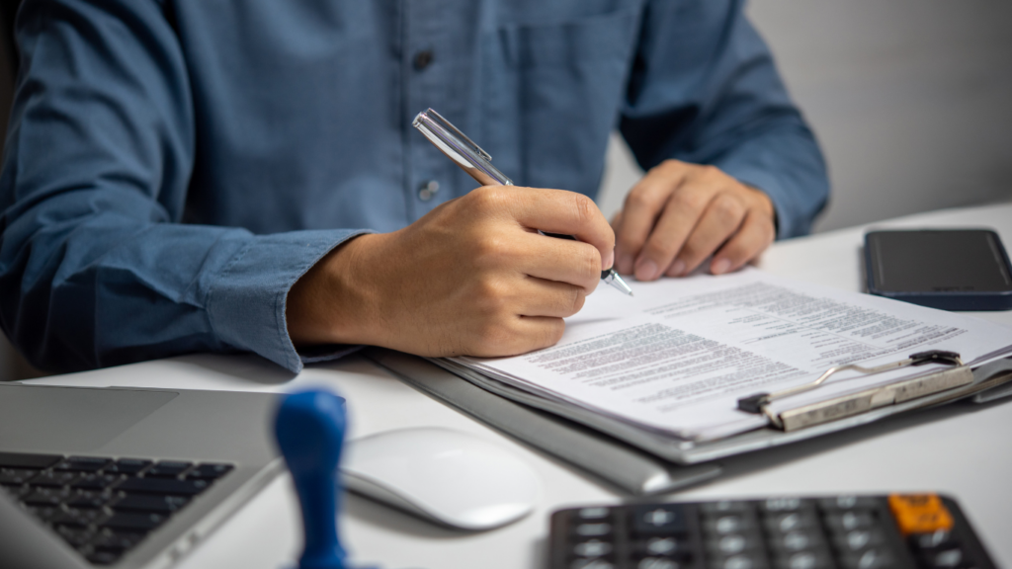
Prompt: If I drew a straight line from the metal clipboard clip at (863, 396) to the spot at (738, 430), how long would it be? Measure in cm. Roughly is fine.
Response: around 6 centimeters

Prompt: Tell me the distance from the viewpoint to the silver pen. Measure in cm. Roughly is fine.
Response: around 47 centimeters

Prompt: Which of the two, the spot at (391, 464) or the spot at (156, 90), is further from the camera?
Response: the spot at (156, 90)

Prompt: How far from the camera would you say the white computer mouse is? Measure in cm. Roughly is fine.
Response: around 33 centimeters

